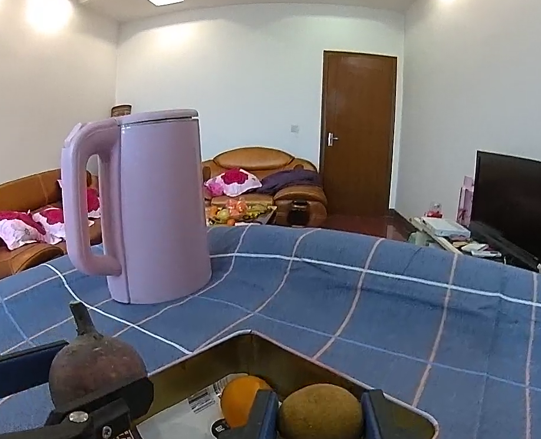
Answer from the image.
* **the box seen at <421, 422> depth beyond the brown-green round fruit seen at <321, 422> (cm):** 5.3
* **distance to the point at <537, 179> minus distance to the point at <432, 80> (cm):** -176.4
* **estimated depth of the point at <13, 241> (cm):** 181.3
